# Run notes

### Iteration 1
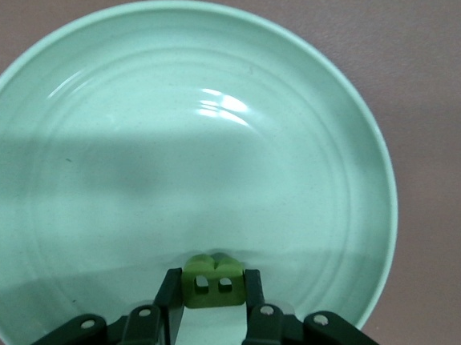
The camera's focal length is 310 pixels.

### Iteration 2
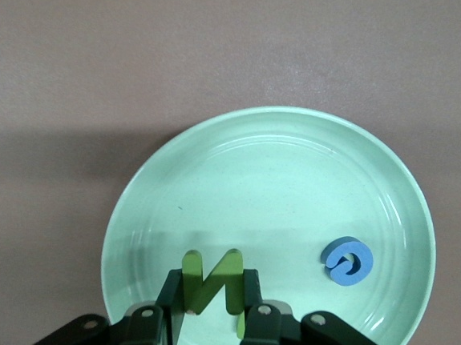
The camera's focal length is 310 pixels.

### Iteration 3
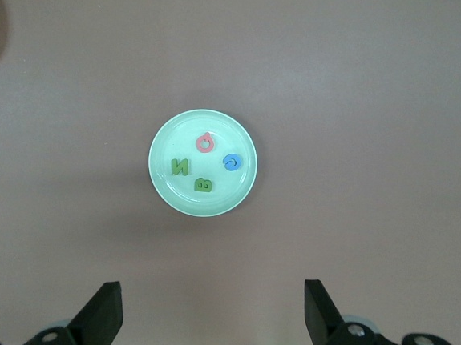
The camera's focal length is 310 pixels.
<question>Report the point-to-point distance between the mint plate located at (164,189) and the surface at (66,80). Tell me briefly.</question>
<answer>About 10.7 inches, straight-line.</answer>
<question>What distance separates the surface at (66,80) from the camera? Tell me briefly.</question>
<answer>The surface at (66,80) sits about 22.6 inches away.</answer>
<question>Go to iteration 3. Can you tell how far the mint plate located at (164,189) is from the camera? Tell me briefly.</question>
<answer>Depth: 23.0 inches.</answer>
